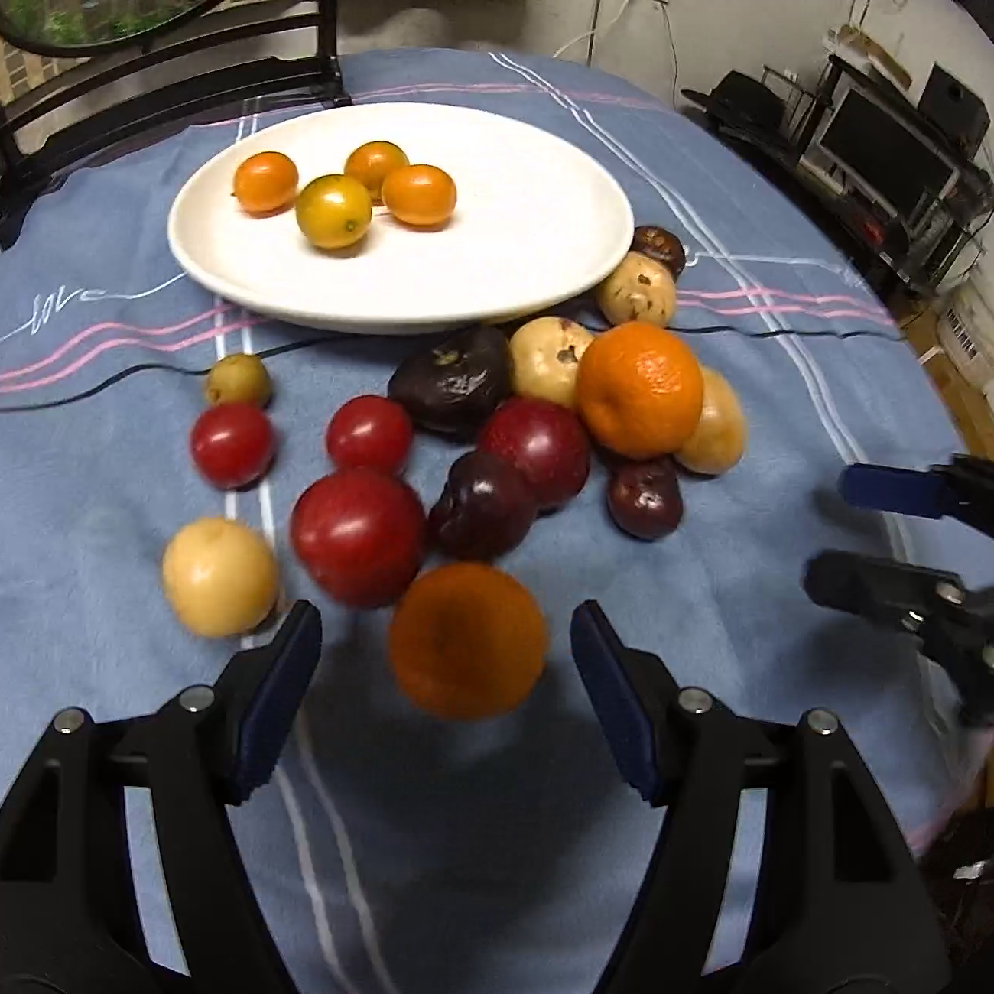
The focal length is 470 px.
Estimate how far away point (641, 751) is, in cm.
6.6
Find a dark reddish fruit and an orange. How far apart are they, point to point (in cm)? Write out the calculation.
Dark reddish fruit: at (357, 526), depth ≈ 12.6 cm
Orange: at (467, 633), depth ≈ 11.5 cm
Difference across the image ≈ 4.0 cm
Depth difference = 12.6 - 11.5 = 1.1 cm
Straight-line distance = sqrt(difference across the image^2 + depth difference^2) = sqrt(4.0^2 + 1.1^2) = 4.1 cm
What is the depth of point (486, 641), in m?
0.114
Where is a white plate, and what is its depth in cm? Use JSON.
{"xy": [540, 225], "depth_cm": 23.9}
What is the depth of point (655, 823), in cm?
11.6
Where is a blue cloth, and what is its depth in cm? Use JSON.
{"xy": [416, 854], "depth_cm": 11.1}
